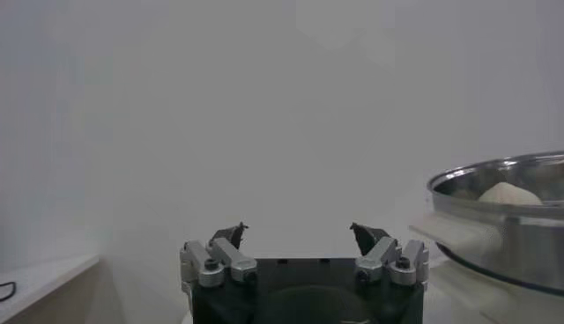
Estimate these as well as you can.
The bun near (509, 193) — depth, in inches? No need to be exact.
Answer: 15
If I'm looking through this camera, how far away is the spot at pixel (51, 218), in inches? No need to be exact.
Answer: 24
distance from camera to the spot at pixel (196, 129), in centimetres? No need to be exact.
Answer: 59
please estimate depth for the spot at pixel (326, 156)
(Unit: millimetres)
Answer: 613
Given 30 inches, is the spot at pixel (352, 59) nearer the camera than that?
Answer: Yep.
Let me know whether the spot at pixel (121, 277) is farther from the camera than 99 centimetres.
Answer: Nope.
